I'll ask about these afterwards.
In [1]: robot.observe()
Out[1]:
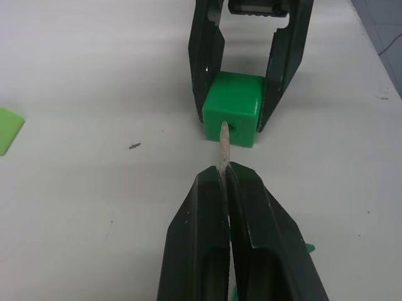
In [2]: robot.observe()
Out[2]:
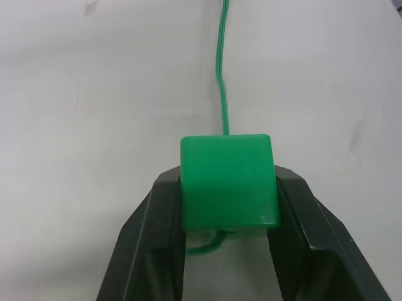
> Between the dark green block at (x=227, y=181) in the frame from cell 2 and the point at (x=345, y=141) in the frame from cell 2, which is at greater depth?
the point at (x=345, y=141) in the frame from cell 2
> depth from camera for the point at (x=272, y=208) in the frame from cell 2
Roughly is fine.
roughly 7 cm
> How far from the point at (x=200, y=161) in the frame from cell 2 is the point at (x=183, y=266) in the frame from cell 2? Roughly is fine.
roughly 3 cm
